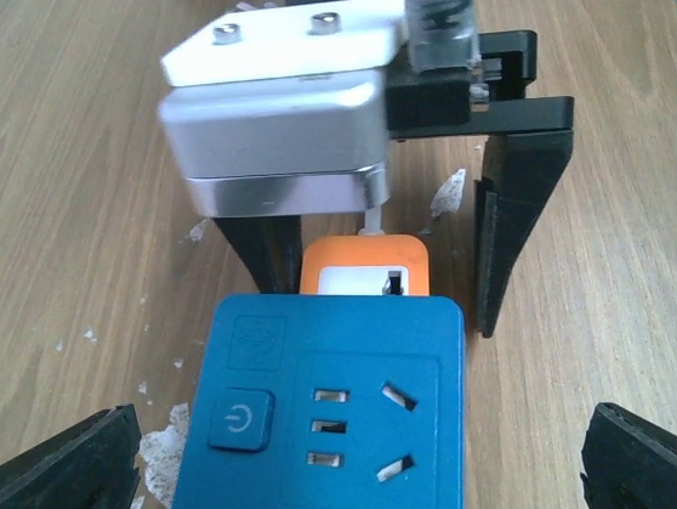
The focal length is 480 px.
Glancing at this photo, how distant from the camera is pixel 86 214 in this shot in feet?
0.854

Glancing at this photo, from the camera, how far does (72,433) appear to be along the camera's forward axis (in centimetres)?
8.0

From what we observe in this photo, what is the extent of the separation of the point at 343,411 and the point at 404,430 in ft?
0.043

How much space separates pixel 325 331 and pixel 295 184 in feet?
0.111

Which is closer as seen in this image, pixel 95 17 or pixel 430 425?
pixel 430 425

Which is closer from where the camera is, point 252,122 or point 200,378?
point 252,122

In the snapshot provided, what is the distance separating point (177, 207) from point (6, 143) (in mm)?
136

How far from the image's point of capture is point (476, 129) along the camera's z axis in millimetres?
131

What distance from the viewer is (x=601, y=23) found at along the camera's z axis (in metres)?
0.264

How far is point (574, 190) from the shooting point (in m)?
0.217

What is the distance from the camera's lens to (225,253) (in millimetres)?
233

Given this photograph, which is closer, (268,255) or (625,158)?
(268,255)

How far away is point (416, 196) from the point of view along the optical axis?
23.0 cm

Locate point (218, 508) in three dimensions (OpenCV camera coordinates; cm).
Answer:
(-2.4, 5.1, 9.4)

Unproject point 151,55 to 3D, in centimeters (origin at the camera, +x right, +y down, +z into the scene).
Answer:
(-12.3, -13.0, 31.8)

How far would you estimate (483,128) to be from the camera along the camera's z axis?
13.0 centimetres

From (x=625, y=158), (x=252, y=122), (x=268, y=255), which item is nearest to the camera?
(x=252, y=122)

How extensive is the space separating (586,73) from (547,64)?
0.020 meters

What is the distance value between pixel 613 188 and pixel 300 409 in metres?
0.187

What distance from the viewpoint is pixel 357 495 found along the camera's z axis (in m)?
0.089

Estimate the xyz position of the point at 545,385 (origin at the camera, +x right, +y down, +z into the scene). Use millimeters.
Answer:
(80, 50, 178)

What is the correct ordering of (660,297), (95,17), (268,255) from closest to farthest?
(268,255) → (660,297) → (95,17)

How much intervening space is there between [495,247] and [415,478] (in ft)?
0.278
